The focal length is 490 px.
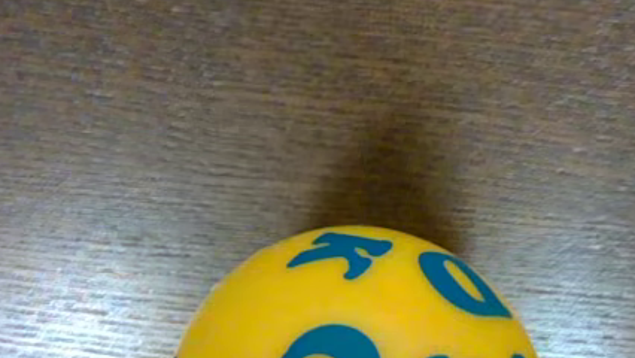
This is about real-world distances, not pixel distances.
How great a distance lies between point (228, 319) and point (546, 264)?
0.240ft

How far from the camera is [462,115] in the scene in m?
0.10

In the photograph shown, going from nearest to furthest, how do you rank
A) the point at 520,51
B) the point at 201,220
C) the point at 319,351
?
the point at 319,351
the point at 520,51
the point at 201,220

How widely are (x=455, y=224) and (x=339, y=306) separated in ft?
0.16

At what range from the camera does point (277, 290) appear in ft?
0.24

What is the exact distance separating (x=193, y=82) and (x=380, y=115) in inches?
1.62

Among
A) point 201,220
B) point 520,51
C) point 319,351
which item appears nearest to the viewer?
point 319,351

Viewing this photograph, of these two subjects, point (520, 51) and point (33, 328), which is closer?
point (520, 51)

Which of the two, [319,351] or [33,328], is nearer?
[319,351]

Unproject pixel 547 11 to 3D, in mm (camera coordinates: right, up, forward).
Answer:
(45, 33, 93)

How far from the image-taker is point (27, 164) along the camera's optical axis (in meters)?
0.12

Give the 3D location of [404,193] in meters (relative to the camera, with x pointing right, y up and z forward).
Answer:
(0.020, -0.003, 0.106)

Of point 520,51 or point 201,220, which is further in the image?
point 201,220

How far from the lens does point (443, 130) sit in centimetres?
10.2

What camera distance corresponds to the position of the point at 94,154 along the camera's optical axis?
0.383 feet

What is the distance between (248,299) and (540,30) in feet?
0.25

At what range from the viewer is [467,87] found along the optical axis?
99 mm

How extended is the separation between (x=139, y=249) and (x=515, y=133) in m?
0.09

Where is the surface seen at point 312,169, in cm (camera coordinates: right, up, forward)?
(-0.1, 0.2, 10.9)

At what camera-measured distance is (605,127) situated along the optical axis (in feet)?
0.31

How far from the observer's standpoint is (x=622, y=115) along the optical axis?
9.5 centimetres

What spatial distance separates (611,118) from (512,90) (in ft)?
0.07

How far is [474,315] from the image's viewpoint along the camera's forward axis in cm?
6.8
